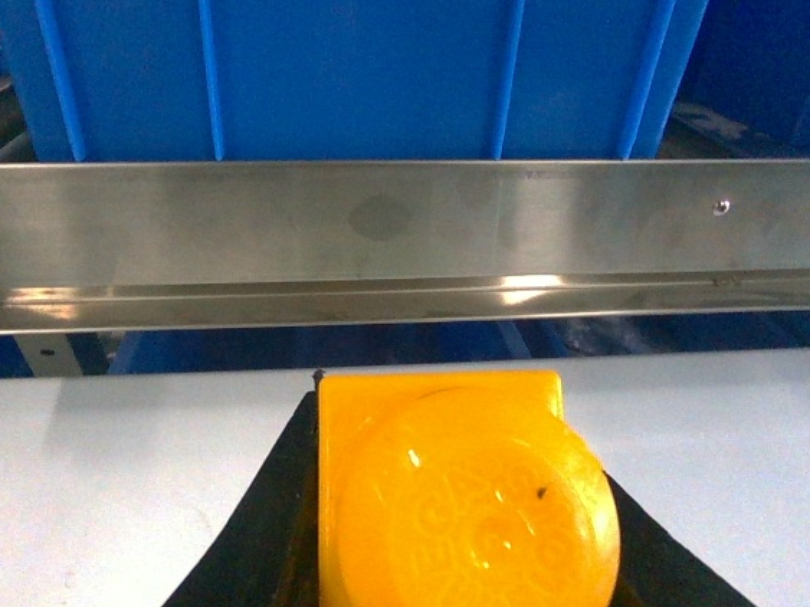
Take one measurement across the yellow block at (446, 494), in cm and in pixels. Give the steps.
True size ≈ 3.3 cm
Edge pixels: (317, 495), (610, 493)
Size in the image = √((610 - 317)² + (495 - 493)²) = 293 px
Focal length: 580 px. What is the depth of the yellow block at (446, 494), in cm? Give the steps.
Depth = focal length × true size / size in the image = 580 × 3.3 / 293 = 6.5 cm
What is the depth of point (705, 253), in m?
0.328
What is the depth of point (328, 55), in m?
0.259
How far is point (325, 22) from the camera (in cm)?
25.2
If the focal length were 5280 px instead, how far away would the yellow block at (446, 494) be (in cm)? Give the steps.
Depth = focal length × true size / size in the image = 5280 × 3.3 / 293 = 59.5 cm
